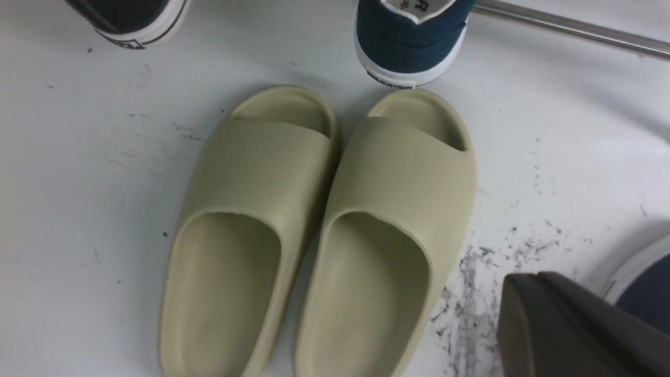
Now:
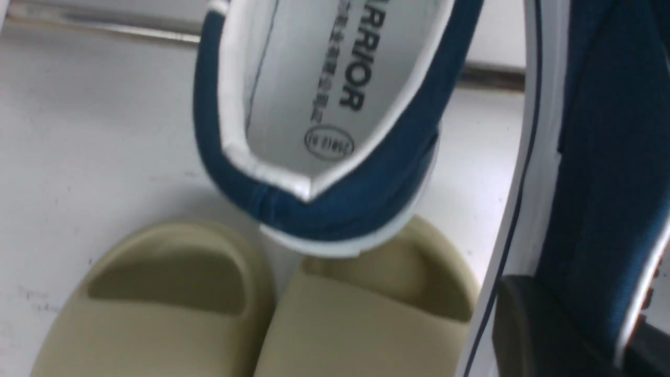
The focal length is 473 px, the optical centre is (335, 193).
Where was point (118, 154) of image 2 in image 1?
[245, 44]
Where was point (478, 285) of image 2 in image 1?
[469, 142]
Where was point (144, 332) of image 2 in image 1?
[278, 135]
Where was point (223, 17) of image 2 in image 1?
out of view
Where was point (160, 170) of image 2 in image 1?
[273, 58]
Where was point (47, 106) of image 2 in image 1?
[199, 8]
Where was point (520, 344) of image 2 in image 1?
on the gripper
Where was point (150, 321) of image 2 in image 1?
[281, 130]
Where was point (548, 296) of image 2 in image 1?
on the gripper
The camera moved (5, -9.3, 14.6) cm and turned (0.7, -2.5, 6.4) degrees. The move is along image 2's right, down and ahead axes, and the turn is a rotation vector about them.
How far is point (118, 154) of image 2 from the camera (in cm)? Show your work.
Match in image 1: (245, 44)
Lens distortion: small
Corrected for the turn = (245, 44) rotated by (-0.7, 2.5, -6.4) degrees = (251, 61)
Parallax in x = 251 − 118 = 133 px
Pixels from centre = 251 − 335 = -84 px
Depth = (focal length × move right − pixels from centre × move ahead) ÷ parallax = (473 × 5 − (-84) × 14.6) ÷ 133 = (2365 − (-1226.4)) ÷ 133 = 3591.4 ÷ 133 = 27.0 cm
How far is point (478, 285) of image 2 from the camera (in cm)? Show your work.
Match in image 1: (469, 142)
Lens distortion: small
Corrected for the turn = (469, 142) rotated by (-0.7, 2.5, -6.4) degrees = (485, 131)
Parallax in y = 131 − 285 = -154 px
Pixels from centre = 131 − 193 = -62 px
Depth = (focal length × move down − pixels from centre × move ahead) ÷ parallax = (473 × (-9.3) − (-62) × 14.6) ÷ (-154) = (-4398.9 − (-905.2)) ÷ (-154) = -3493.7 ÷ (-154) = 22.7 cm
